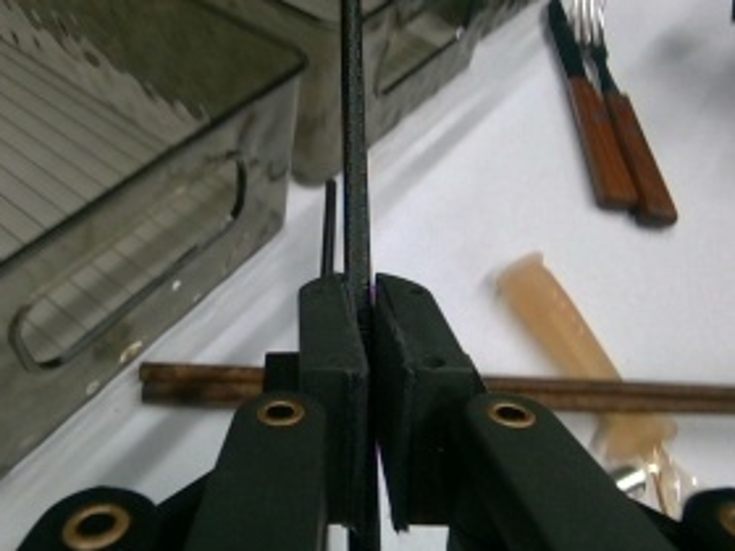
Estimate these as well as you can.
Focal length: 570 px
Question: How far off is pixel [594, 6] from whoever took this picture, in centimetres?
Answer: Approx. 39.1cm

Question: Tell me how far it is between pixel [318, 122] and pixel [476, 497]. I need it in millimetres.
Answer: Approx. 183mm

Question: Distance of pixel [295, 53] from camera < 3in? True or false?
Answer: False

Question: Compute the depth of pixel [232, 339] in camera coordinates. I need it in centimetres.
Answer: Approx. 19.9cm

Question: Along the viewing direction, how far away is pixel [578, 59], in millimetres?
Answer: Approx. 351mm

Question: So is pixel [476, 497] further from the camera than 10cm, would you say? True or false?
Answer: False

